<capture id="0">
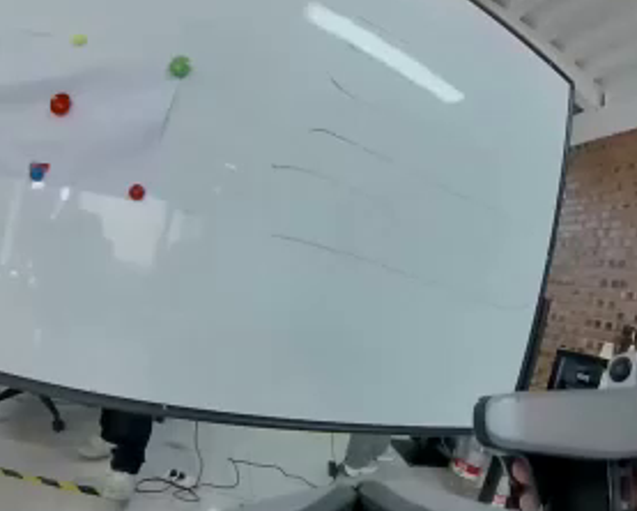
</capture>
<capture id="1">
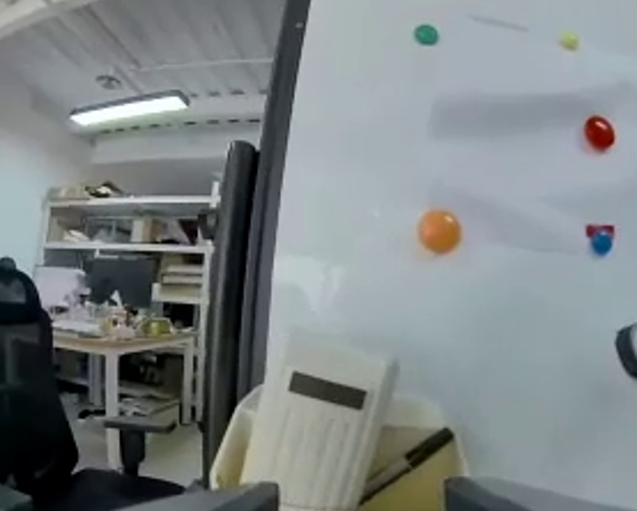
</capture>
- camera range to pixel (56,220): 331.6 cm.
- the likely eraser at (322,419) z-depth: 13.8 cm.
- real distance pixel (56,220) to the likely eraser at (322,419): 425.0 cm.
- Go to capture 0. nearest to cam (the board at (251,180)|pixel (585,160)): The board at (251,180).
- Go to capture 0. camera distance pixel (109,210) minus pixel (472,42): -20.7 cm.
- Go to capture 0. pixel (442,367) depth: 62.8 cm.
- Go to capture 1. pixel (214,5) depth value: 215.9 cm.
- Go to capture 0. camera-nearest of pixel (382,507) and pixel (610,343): Pixel (382,507).
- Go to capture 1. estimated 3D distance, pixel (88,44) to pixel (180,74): 80.3 cm.
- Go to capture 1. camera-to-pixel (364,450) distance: 13.5 cm.
